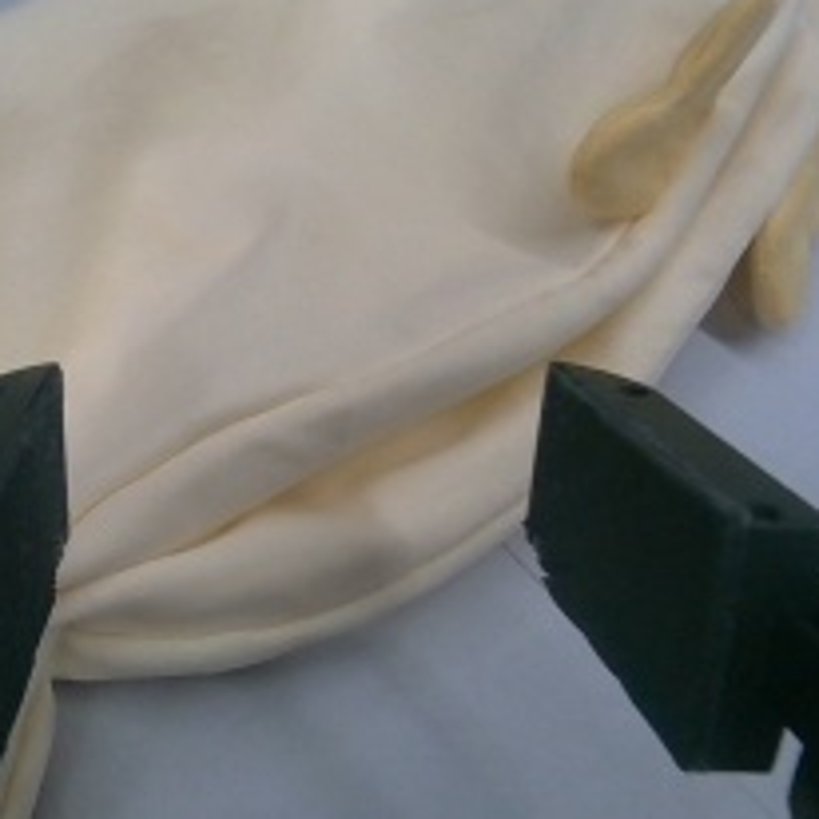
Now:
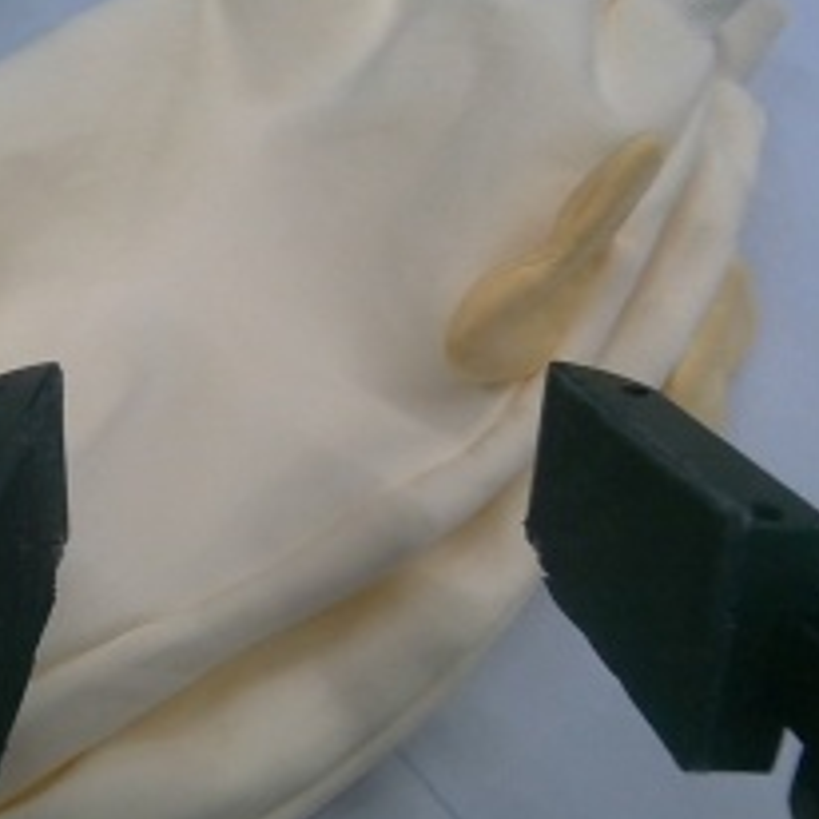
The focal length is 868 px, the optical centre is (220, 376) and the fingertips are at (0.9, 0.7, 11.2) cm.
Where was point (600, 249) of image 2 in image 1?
[706, 103]
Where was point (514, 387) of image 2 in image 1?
[624, 226]
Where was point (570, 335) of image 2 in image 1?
[673, 185]
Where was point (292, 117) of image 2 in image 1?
[406, 3]
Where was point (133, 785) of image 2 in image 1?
[289, 541]
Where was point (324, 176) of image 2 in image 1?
[438, 52]
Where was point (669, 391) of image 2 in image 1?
[760, 242]
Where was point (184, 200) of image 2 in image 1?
[303, 76]
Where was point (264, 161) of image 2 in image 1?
[378, 43]
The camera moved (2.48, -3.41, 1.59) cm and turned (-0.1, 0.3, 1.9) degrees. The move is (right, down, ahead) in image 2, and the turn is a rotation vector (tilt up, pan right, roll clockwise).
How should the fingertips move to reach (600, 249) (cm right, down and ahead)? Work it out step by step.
In image 1: (706, 103)
Lens distortion: small
Corrected for the turn = (706, 103) rotated by (0.1, -0.3, -1.9) degrees = (691, 86)
Shift in y = 86 - 249 = -163 px
Pixels from centre = 86 - 376 = -290 px
Depth = (focal length * move down - pixels from centre * move ahead) / shift = (868 * (-3.41) - (-290) * 1.59) / (-163) = (-2959.88 - (-461.1)) / (-163) = -2498.78 / (-163) = 15.3 cm
Right of the camera = (x - centre x) * depth / focal length = (600 - 220) * 15.3 / 868 = 6.7 cm
Down from the camera = (y - centre y) * depth / focal length = (249 - 376) * 15.3 / 868 = -2.2 cm
Offset = (right, down, depth) - fingertips = (6.7, -2.2, 15.3) - (0.9, 0.7, 11.2) = (5.8, -2.9, 4.1) cm
If I closed now, would that point be between the fingertips? no
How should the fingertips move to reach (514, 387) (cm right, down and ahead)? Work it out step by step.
In image 1: (624, 226)
Lens distortion: small
Corrected for the turn = (624, 226) rotated by (0.1, -0.3, -1.9) degrees = (613, 212)
Shift in y = 212 - 387 = -175 px
Pixels from centre = 212 - 376 = -164 px
Depth = (focal length * move down - pixels from centre * move ahead) / shift = (868 * (-3.41) - (-164) * 1.59) / (-175) = (-2959.88 - (-260.76)) / (-175) = -2699.12 / (-175) = 15.4 cm
Right of the camera = (x - centre x) * depth / focal length = (514 - 220) * 15.4 / 868 = 5.2 cm
Down from the camera = (y - centre y) * depth / focal length = (387 - 376) * 15.4 / 868 = 0.2 cm
Offset = (right, down, depth) - fingertips = (5.2, 0.2, 15.4) - (0.9, 0.7, 11.2) = (4.3, -0.5, 4.2) cm
If I closed now, would that point be between the fingertips? no
